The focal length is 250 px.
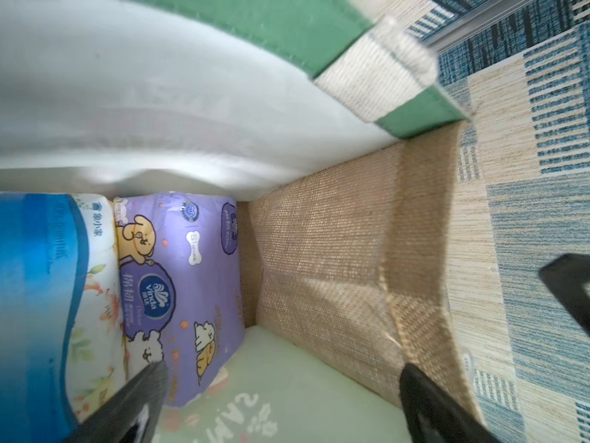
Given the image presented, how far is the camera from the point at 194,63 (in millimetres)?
77

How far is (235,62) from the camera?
80 mm

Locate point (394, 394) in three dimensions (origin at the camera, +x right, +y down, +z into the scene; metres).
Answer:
(0.058, 0.095, 0.150)

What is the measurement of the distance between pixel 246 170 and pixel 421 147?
4.29 inches

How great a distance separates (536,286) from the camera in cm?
48.9

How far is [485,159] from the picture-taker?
0.51 metres

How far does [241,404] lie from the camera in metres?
0.17

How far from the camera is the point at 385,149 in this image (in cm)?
14.3

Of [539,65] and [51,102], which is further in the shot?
[539,65]

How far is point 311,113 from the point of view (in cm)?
11.2

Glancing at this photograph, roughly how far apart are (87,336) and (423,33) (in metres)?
0.69

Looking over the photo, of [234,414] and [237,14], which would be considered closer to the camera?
[237,14]

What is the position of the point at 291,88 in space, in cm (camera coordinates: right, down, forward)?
(-0.2, -4.9, 9.6)

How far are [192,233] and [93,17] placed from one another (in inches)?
5.20

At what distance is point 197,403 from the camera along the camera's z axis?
0.561 feet

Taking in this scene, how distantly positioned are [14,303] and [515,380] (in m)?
0.79

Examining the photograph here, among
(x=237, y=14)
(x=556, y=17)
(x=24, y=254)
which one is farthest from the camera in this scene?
(x=556, y=17)

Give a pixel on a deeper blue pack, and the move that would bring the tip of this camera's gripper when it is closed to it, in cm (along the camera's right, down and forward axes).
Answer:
(15,306), offset (-13.4, -0.9, 2.0)
